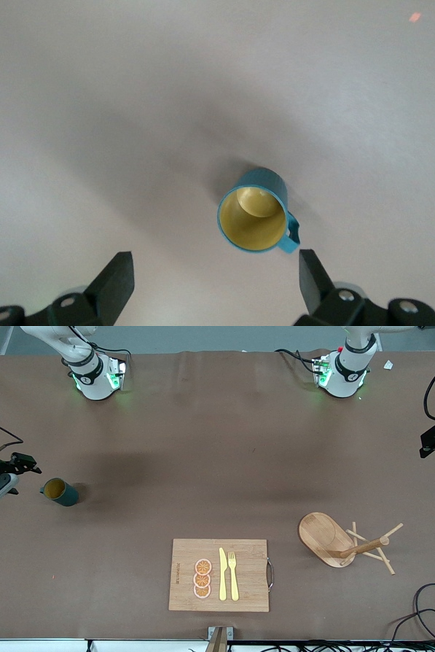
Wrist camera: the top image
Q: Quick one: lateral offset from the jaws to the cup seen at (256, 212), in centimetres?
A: right: 4.4
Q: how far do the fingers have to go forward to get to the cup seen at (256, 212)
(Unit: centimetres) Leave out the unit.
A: 24.1
